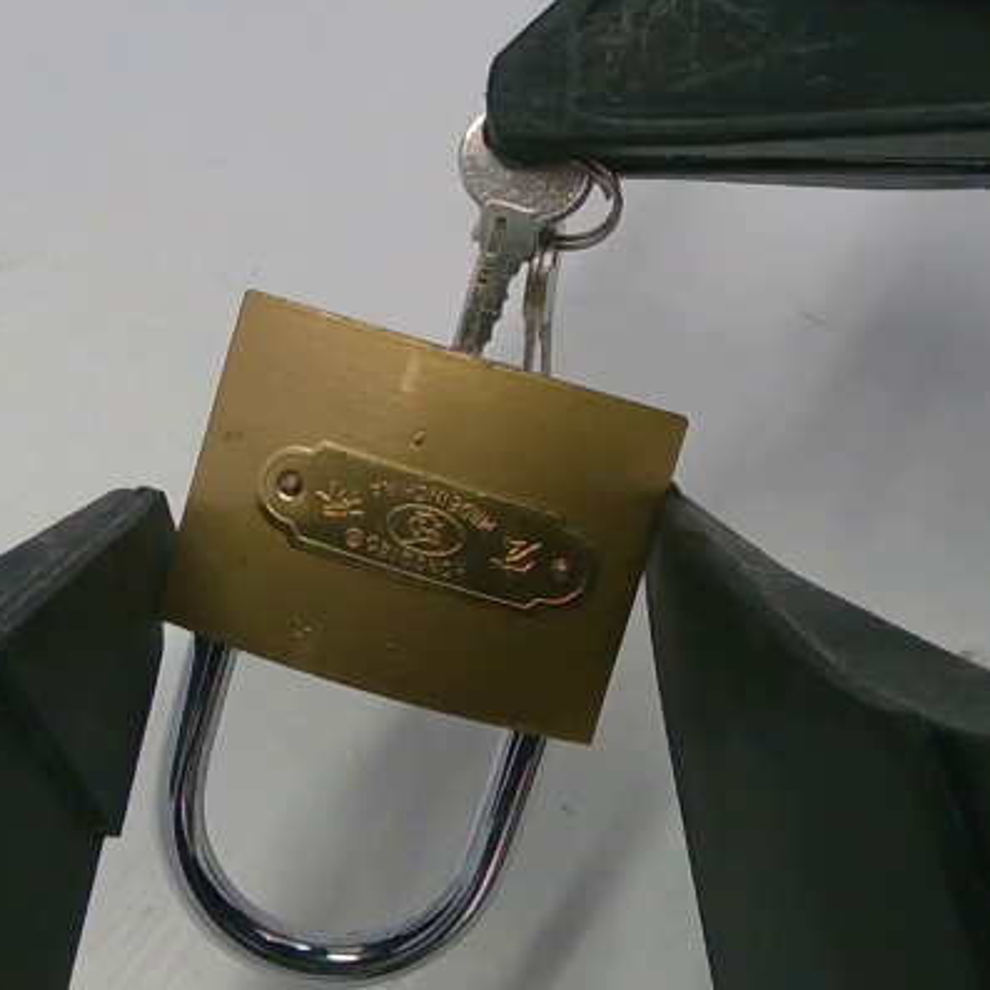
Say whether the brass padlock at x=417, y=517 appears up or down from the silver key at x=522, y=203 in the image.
Down

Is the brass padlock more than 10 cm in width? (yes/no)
No

